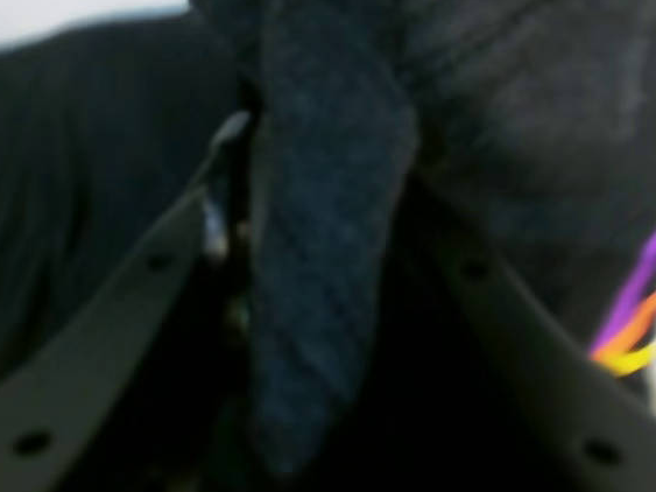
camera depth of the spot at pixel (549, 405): 6 centimetres
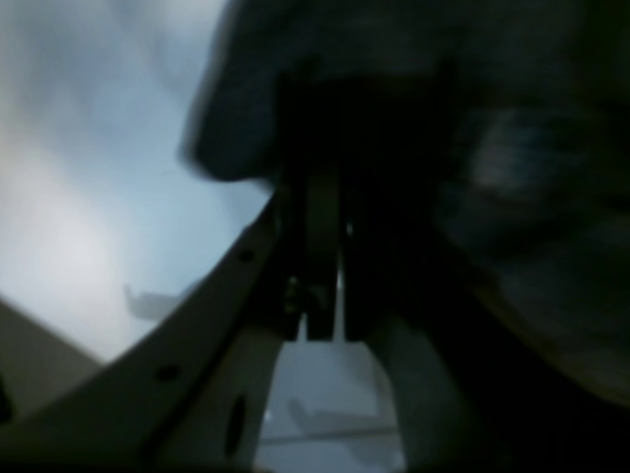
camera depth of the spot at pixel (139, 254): 16 centimetres
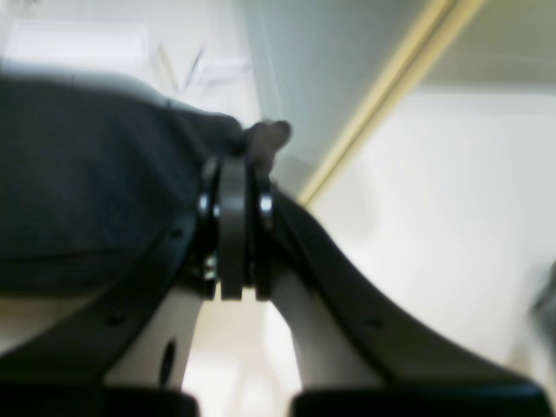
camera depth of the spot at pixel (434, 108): 64 centimetres
